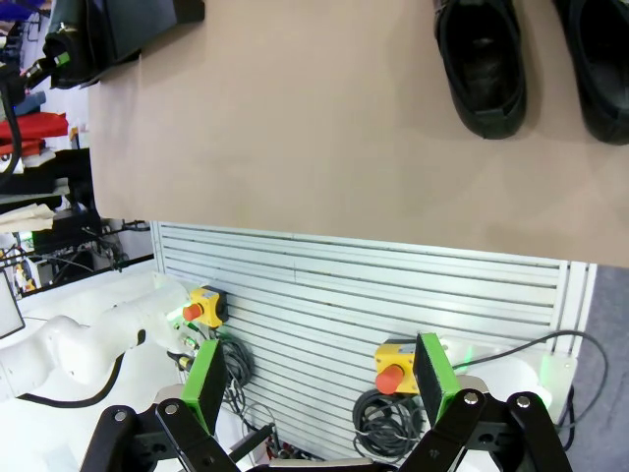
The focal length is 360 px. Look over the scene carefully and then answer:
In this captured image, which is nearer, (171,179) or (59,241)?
(171,179)

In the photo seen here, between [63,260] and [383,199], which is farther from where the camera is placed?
[63,260]

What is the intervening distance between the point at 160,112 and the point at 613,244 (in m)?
0.744

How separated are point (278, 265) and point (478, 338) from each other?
0.410 m

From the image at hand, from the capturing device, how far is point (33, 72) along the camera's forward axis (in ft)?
1.548

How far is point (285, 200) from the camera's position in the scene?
1.642ft

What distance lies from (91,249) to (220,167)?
339.4 centimetres

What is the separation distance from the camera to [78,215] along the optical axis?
266.5cm

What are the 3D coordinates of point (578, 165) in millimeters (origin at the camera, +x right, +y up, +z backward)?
(267, 78, -286)

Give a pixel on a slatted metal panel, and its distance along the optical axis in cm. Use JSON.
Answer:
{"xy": [345, 280], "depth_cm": 64.2}

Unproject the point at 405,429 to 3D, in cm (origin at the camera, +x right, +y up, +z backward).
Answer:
(17.4, -35.9, -60.9)

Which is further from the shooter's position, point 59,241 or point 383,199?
point 59,241

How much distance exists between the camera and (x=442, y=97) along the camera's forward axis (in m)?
0.350

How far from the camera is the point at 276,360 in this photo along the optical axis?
2.643 feet

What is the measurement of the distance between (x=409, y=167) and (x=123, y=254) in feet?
10.240

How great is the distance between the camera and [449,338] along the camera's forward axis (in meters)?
0.548

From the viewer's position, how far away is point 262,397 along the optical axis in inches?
34.41

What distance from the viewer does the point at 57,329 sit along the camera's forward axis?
63.6cm
